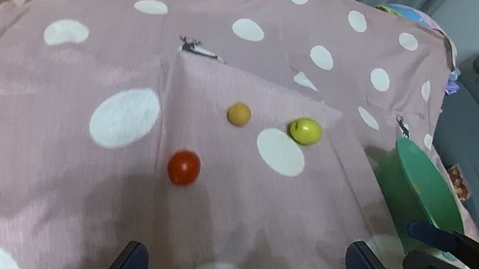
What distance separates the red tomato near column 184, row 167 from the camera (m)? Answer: 0.194m
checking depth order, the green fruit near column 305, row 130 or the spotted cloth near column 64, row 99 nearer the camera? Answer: the spotted cloth
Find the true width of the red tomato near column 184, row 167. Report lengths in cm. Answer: 2.7cm
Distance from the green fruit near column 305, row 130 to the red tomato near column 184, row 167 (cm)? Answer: 17.5cm
